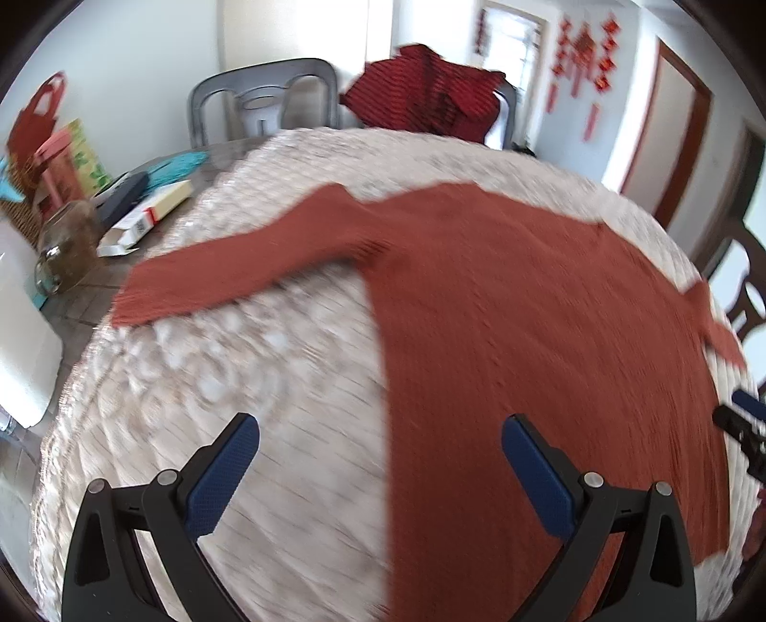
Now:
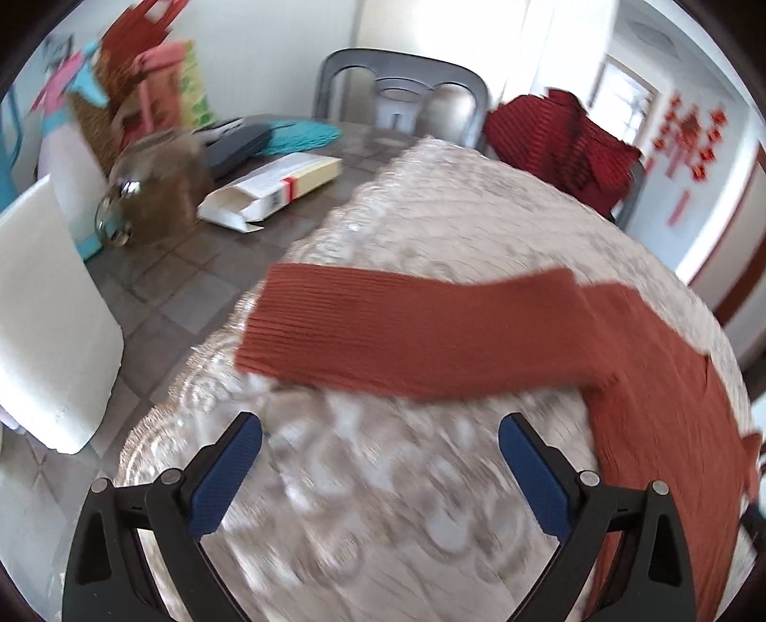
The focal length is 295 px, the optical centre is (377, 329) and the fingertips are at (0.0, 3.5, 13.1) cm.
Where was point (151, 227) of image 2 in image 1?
[73, 275]
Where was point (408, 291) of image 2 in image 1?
[207, 248]
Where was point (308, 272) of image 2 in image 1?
[151, 262]
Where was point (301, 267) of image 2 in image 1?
[148, 261]
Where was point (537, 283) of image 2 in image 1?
[300, 206]
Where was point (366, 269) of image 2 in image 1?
[190, 247]
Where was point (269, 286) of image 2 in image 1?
[130, 278]
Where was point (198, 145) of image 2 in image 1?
[89, 209]
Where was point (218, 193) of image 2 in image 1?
[107, 235]
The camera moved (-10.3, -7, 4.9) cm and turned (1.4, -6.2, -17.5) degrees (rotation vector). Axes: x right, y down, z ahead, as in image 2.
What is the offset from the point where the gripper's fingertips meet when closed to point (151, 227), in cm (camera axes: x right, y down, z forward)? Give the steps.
Same point in image 1: (73, 275)
Lens distortion: too large to triangulate
Depth by eye: about 17.7 cm
Right of the camera: about -18.5 cm
Down from the camera: about -8.4 cm
From the fingertips = (right, down, depth) - fingertips = (-18.5, -8.4, 17.7) - (0.0, 3.5, 13.1) = (-18.5, -11.9, 4.6) cm
Between the fingers? no
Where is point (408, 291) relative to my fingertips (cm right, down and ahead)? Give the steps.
Same point in image 1: (207, 248)
Lens distortion: too large to triangulate
Depth by eye: about 16.2 cm
Right of the camera = (x - centre x) * depth / focal length = (408 - 377) * 16.2 / 295 = 1.7 cm
Down from the camera = (y - centre y) * depth / focal length = (291 - 329) * 16.2 / 295 = -2.1 cm
From the fingertips = (right, down, depth) - fingertips = (1.7, -2.1, 16.2) - (0.0, 3.5, 13.1) = (1.7, -5.6, 3.1) cm
Between the fingers? no
